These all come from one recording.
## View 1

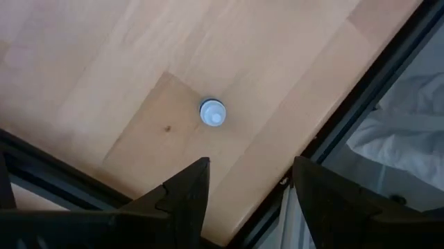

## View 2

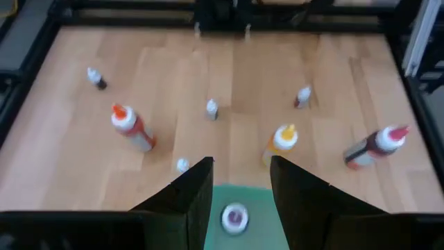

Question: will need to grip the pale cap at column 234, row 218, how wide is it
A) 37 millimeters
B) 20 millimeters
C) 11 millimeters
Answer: A

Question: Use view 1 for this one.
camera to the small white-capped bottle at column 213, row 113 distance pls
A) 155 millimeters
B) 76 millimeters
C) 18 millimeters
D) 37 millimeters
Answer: A

